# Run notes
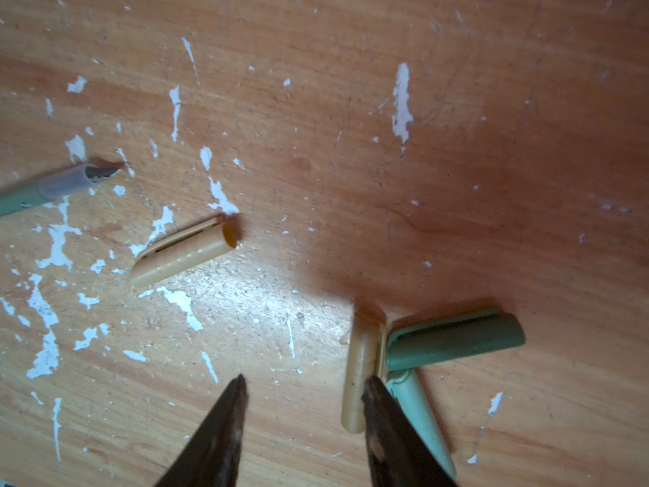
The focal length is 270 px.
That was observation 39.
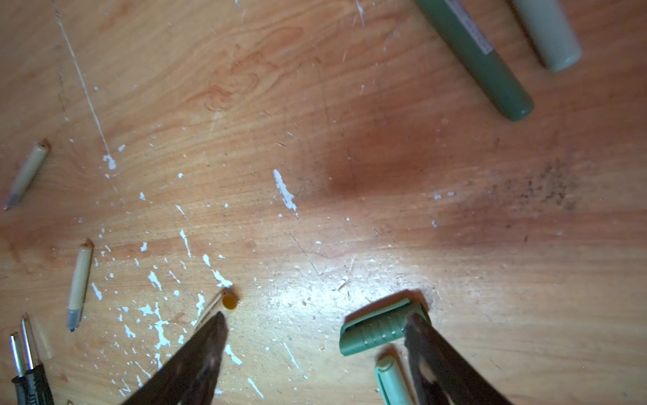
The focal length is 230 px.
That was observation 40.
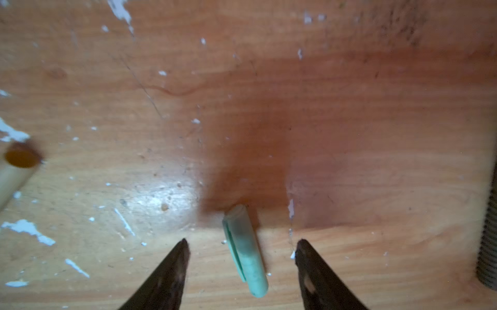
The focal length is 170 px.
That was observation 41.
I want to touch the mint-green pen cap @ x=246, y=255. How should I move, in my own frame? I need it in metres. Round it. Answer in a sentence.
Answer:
Head 0.00 metres to the right, 0.01 metres down and 0.00 metres forward.
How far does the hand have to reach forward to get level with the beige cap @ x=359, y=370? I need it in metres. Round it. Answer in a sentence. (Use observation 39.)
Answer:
The beige cap @ x=359, y=370 is 0.03 metres ahead.
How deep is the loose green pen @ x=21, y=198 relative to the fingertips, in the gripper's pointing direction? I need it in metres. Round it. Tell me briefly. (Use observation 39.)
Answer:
0.07 metres from the fingertips.
